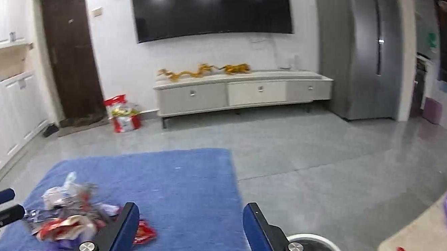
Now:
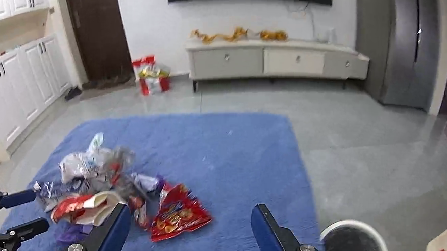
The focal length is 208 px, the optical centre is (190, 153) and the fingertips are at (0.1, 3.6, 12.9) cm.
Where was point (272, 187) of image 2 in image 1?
[209, 211]
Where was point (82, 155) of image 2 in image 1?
[60, 189]
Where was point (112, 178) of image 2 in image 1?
[83, 206]
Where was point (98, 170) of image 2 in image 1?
[72, 200]
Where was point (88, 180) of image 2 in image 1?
[64, 208]
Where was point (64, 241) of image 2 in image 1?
out of view
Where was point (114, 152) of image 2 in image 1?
[84, 187]
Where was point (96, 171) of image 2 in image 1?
[70, 201]
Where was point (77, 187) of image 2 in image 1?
[56, 213]
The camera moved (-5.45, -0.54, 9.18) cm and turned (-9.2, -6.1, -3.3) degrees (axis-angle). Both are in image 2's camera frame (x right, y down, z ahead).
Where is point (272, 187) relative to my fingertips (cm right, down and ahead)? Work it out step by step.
In image 1: (209, 211)
Lens distortion: too large to triangulate
Estimated depth ≈ 29.7 cm
Right of the camera ≈ 12.5 cm
Down from the camera ≈ 5.2 cm
From the fingertips = (right, down, depth) - fingertips = (12.5, 5.2, 29.7) - (0.1, 3.6, 12.9) = (12.4, 1.6, 16.8) cm
Between the fingers? no
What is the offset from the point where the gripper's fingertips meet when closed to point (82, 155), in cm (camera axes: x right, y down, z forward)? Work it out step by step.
In image 1: (60, 189)
Lens distortion: too large to triangulate
Estimated depth ≈ 30.2 cm
Right of the camera ≈ -17.4 cm
Down from the camera ≈ 0.3 cm
From the fingertips = (right, down, depth) - fingertips = (-17.4, 0.3, 30.2) - (0.1, 3.6, 12.9) = (-17.5, -3.3, 17.3) cm
Between the fingers? no
